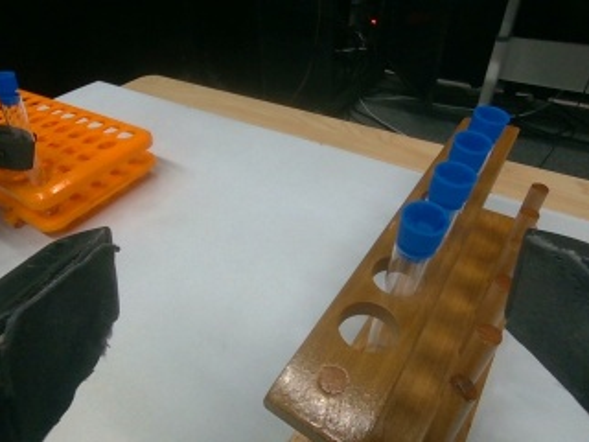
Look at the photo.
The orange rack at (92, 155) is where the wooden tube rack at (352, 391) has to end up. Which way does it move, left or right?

left

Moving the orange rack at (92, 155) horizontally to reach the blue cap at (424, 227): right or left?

right

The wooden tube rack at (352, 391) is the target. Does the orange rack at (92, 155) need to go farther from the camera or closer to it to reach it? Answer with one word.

closer

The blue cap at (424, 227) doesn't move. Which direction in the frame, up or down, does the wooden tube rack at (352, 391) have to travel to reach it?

up

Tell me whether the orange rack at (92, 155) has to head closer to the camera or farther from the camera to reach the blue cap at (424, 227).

closer

